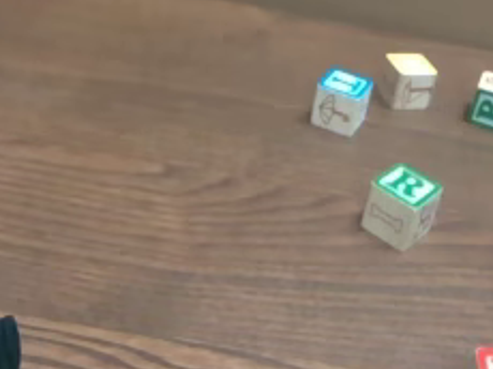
I need the width of the blue-lettered cube at (x=341, y=89).
a) 1.6 cm
b) 3.5 cm
c) 1.1 cm
d) 2.4 cm
b
What gripper opening do I need for the pale cube at (x=404, y=192)?
a) 1.9 cm
b) 13.4 cm
c) 3.7 cm
d) 7.0 cm
c
Could you estimate how far the pale cube at (x=404, y=192) is from the camera?
a) 67.0 cm
b) 36.7 cm
b
Compute the depth of the blue-lettered cube at (x=341, y=89) in camera coordinates.
a) 45.0 cm
b) 30.9 cm
c) 65.6 cm
a
